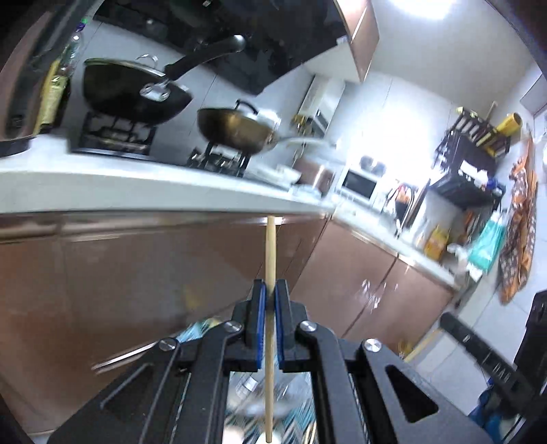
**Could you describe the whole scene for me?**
This is a tilted view of a kitchen with brown glossy cabinets, a pale countertop and pans on a gas stove. In the foreground, dark gripper fingers hold a thin wooden stick upright above a blurry, see-through container. On the right, a black rack and a patterned cloth hang on the wall, and part of another dark device is in view.

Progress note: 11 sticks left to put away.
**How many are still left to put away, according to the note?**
11 sticks

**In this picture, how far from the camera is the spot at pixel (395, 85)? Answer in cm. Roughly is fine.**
I'd say 129 cm.

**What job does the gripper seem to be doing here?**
Putting chopsticks into a container

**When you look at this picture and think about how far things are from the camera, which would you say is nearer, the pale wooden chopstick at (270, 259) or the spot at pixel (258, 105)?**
The pale wooden chopstick at (270, 259) is nearer.

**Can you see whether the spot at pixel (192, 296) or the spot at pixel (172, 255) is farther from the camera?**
The spot at pixel (192, 296) sits farther back.

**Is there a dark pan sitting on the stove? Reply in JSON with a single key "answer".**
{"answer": "yes"}

